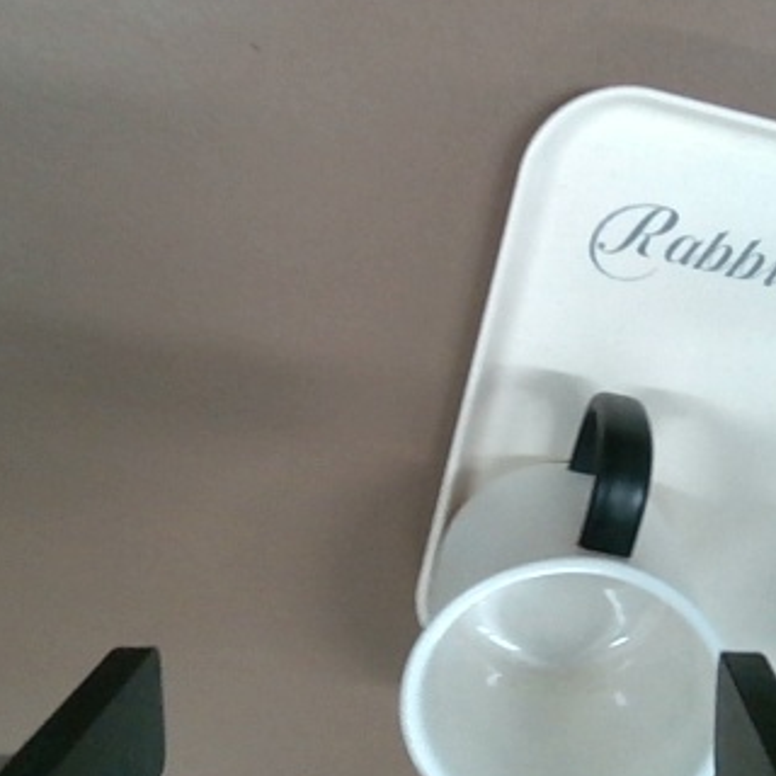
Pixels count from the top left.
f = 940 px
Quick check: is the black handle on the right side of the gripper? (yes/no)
Yes

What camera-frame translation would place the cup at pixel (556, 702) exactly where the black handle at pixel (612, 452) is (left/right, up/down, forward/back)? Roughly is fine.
Right by 1 cm, up by 10 cm, back by 7 cm

